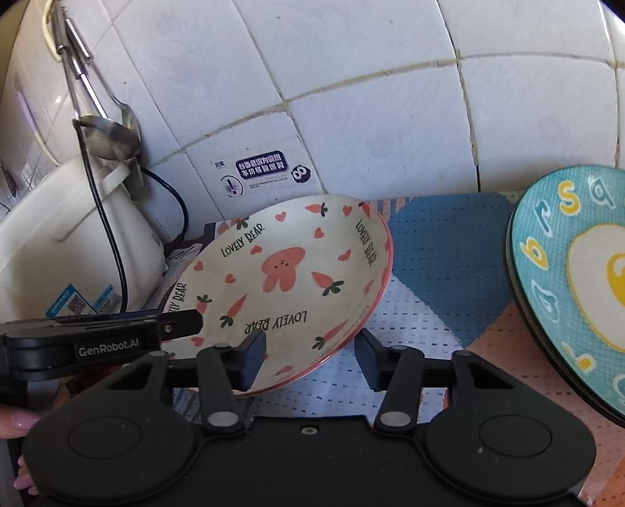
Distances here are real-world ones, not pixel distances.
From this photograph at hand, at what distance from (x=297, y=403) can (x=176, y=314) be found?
0.10m

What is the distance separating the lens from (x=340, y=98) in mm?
223

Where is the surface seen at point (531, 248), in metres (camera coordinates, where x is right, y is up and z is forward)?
(0.128, 0.005, 0.135)

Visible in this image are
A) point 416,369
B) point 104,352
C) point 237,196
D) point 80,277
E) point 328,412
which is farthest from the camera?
point 237,196

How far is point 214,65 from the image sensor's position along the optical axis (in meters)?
0.23

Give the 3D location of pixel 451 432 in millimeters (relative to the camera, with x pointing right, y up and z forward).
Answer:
(29, -37, 47)

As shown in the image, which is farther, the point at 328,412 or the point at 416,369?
the point at 328,412

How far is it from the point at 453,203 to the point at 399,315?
0.386 ft

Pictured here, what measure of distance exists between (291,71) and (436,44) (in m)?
0.12

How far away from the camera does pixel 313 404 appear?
15.3cm

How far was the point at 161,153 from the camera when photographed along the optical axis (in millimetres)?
330

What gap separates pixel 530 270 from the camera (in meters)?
0.12

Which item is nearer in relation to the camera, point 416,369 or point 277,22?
point 416,369

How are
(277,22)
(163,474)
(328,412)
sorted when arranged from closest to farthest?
(163,474)
(328,412)
(277,22)

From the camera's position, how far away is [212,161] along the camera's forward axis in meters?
0.32

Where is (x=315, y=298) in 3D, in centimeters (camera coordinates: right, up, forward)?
(0.2, -3.3, 21.3)

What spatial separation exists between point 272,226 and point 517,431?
273 mm

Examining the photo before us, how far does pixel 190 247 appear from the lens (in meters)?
0.38

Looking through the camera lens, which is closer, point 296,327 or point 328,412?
point 328,412

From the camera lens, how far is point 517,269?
0.12 meters

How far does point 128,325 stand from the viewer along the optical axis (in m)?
0.13

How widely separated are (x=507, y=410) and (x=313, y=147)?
26.0 cm

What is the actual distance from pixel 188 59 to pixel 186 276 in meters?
0.23
